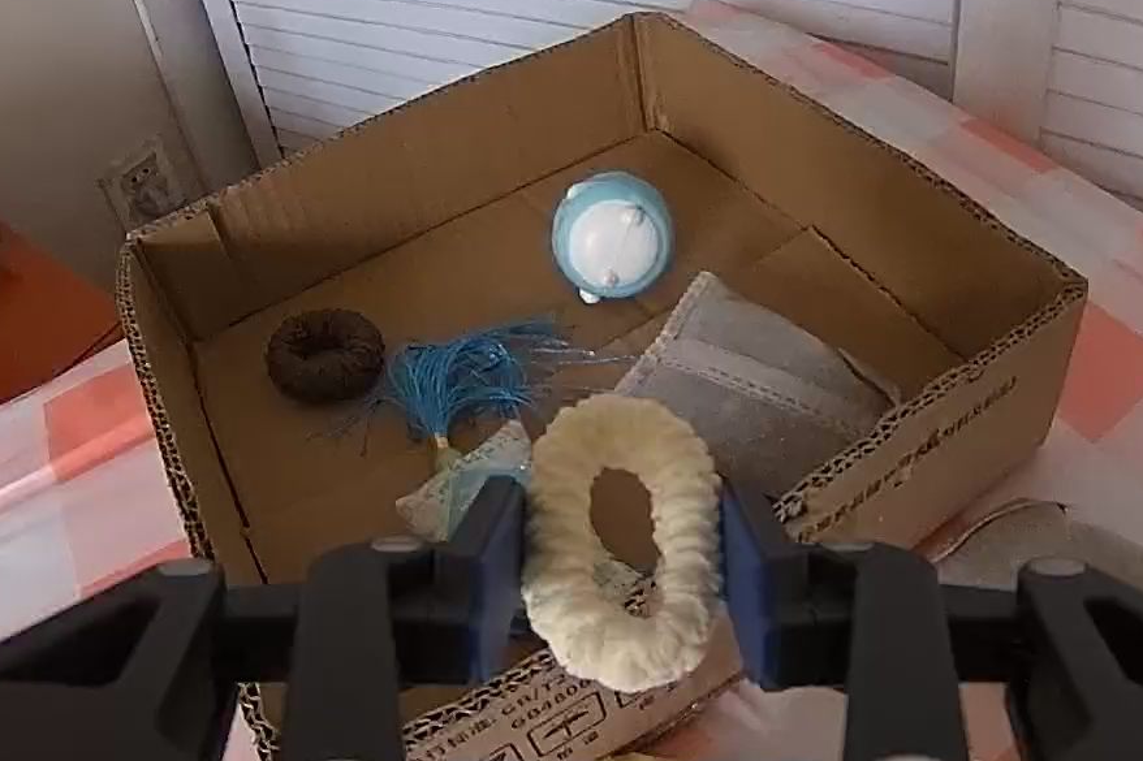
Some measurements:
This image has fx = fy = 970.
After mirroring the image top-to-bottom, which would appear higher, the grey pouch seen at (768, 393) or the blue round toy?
The grey pouch
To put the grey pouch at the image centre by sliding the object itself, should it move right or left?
Left
